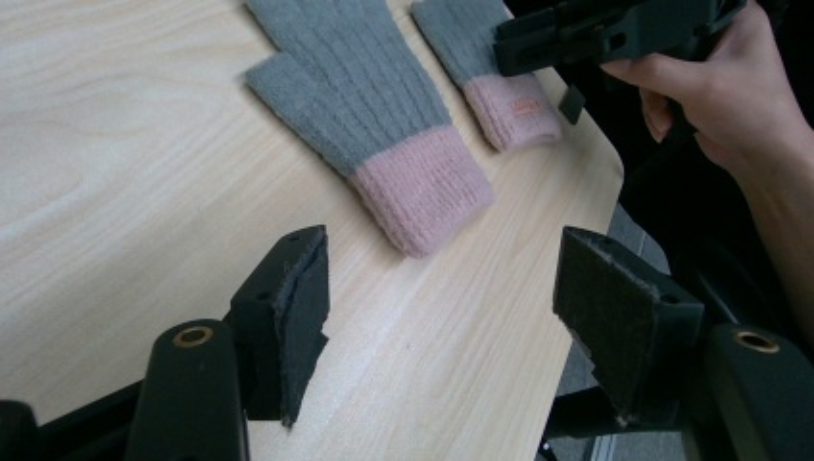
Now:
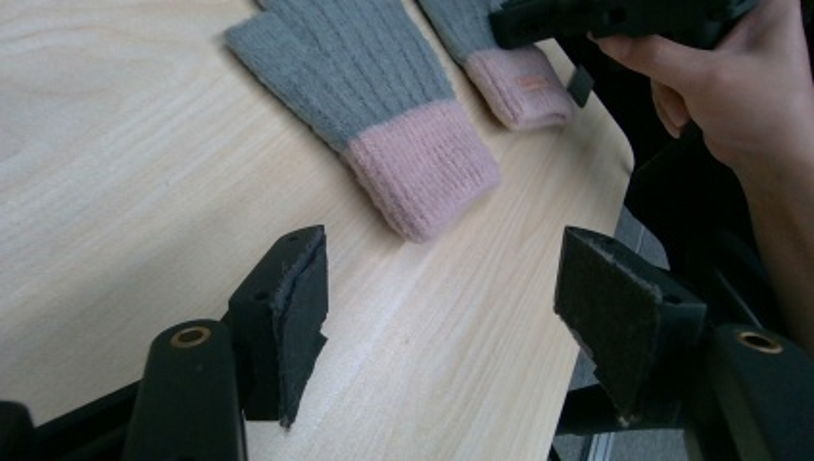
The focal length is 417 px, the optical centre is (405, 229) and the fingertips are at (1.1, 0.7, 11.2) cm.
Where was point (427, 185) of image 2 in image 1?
[425, 206]
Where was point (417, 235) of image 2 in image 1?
[416, 251]
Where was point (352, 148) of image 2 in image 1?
[358, 174]
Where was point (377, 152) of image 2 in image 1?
[380, 178]
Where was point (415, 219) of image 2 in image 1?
[414, 237]
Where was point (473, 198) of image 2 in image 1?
[467, 217]
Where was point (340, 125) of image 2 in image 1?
[348, 154]
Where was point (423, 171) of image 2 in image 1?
[421, 193]
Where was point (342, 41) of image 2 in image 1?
[349, 76]
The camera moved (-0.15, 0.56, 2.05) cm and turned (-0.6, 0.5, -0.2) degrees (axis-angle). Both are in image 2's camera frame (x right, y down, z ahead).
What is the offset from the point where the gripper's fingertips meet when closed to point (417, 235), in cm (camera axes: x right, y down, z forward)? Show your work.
Same point in image 1: (416, 251)
Lens distortion: small
Without the rotation = (416, 251) rotated by (0.6, -0.5, 0.2) degrees = (412, 247)
Disparity in y = 247 - 235 = 12 px
Pixels from centre = 247 - 229 = 18 px
Depth = (focal length · move down - pixels from centre · move ahead) / disparity = (417 · 0.56 - 18 · 2.05) / 12 = (233.52 - 36.9) / 12 = 196.62 / 12 = 16.4 cm
Right of the camera = (x - centre x) · depth / focal length = (417 - 405) · 16.4 / 417 = 0.5 cm
Down from the camera = (y - centre y) · depth / focal length = (235 - 229) · 16.4 / 417 = 0.2 cm
From the fingertips = (right, down, depth) - fingertips = (0.5, 0.2, 16.4) - (1.1, 0.7, 11.2) = (-0.6, -0.5, 5.2) cm
Is that point where the fingertips would close? no
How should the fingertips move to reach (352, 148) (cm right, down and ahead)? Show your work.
Same point in image 1: (358, 174)
Lens distortion: small
Without the rotation = (358, 174) rotated by (0.6, -0.5, 0.2) degrees = (354, 169)
Disparity in y = 169 - 148 = 21 px
Pixels from centre = 169 - 229 = -60 px
Depth = (focal length · move down - pixels from centre · move ahead) / disparity = (417 · 0.56 - (-60) · 2.05) / 21 = (233.52 - (-123)) / 21 = 356.52 / 21 = 17.0 cm
Right of the camera = (x - centre x) · depth / focal length = (352 - 405) · 17.0 / 417 = -2.2 cm
Down from the camera = (y - centre y) · depth / focal length = (148 - 229) · 17.0 / 417 = -3.3 cm
From the fingertips = (right, down, depth) - fingertips = (-2.2, -3.3, 17.0) - (1.1, 0.7, 11.2) = (-3.3, -4.0, 5.8) cm
Is that point where the fingertips would close? no
